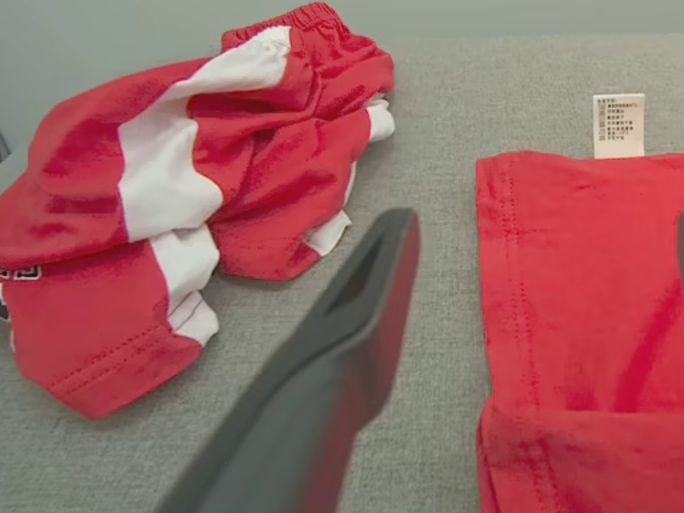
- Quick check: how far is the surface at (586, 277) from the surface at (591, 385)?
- 4.9 cm.
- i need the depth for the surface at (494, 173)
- 29.8 cm.
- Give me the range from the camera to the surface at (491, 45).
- 45.5 cm.
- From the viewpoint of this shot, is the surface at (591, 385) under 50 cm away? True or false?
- True.
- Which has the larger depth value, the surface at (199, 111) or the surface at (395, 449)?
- The surface at (199, 111).
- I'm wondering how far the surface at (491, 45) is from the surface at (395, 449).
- 32.9 cm.
